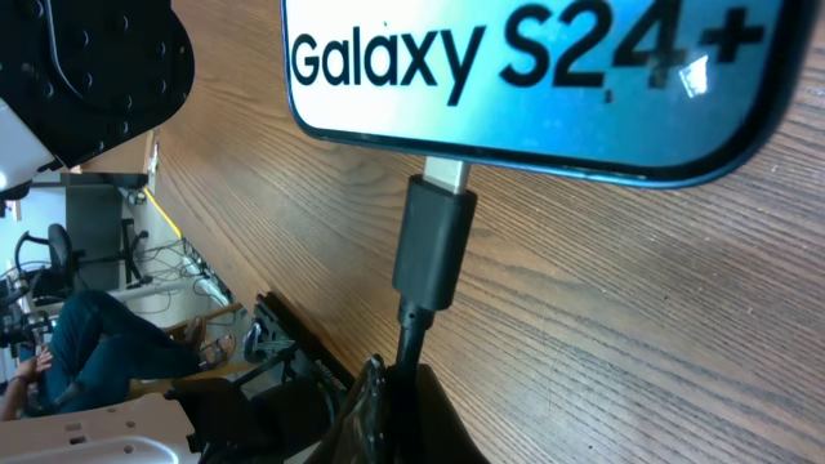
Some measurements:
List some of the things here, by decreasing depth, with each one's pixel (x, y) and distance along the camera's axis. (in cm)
black office chair: [57, 282]; 331.1 cm
white power strip: [208, 286]; 277.9 cm
smartphone: [640, 93]; 4.2 cm

